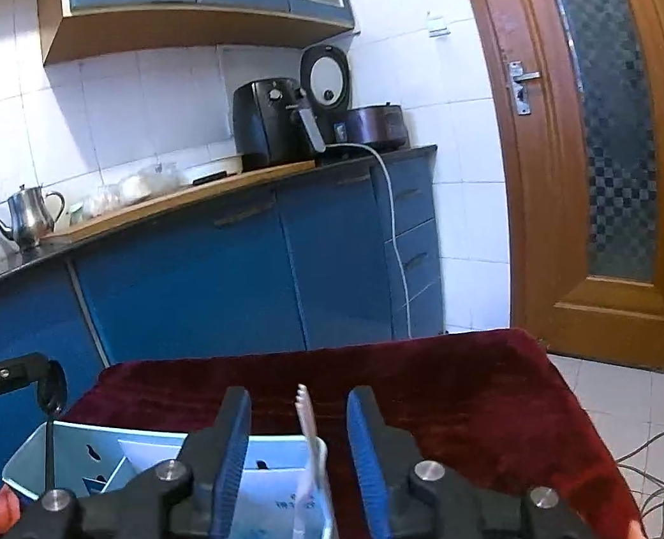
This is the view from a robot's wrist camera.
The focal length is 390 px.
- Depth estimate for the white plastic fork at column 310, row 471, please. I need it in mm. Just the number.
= 152
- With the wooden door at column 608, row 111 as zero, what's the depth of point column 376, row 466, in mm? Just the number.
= -830
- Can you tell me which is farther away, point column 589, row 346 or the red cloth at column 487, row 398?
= point column 589, row 346
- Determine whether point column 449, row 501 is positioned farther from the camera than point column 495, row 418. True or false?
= false
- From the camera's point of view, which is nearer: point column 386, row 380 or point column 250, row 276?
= point column 386, row 380
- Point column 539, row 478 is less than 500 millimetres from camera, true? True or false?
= true
